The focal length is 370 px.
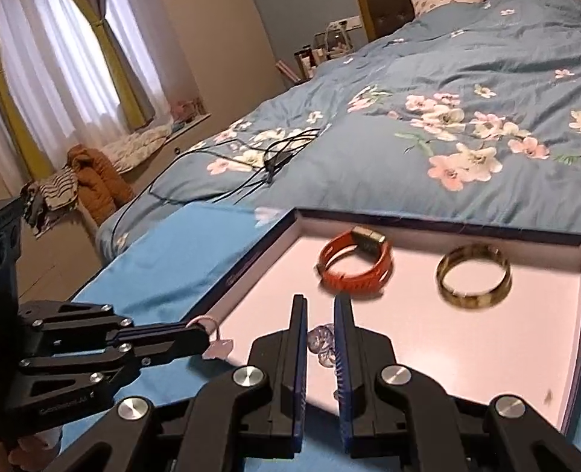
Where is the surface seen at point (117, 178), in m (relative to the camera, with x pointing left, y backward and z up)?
(1.019, -1.987, 0.323)

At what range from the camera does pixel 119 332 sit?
0.199 metres

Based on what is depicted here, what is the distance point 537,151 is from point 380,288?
1.590ft

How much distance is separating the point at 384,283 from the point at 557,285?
14.6cm

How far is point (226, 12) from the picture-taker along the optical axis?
94.89 inches

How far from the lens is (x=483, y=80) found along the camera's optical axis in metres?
0.808

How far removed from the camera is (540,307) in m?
0.222

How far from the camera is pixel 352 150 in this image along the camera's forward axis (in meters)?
0.630

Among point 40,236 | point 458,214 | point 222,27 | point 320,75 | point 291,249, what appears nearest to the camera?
point 291,249

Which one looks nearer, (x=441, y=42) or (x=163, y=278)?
(x=163, y=278)

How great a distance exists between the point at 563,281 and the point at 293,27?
9.370 feet

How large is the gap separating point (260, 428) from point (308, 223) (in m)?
0.338

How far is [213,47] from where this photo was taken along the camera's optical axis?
241.1 centimetres

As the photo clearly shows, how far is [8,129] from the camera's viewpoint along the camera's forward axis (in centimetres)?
177.0

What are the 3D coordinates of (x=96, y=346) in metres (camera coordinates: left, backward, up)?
(0.124, -0.206, -0.071)

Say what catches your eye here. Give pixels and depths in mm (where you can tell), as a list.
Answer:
- orange watch (356, 262)
- shallow white-lined box (497, 376): 199 mm
- gold bangle (474, 278)
- clear bead bracelet (323, 343)

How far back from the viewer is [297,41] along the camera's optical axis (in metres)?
2.622

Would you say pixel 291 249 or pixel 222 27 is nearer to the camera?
pixel 291 249
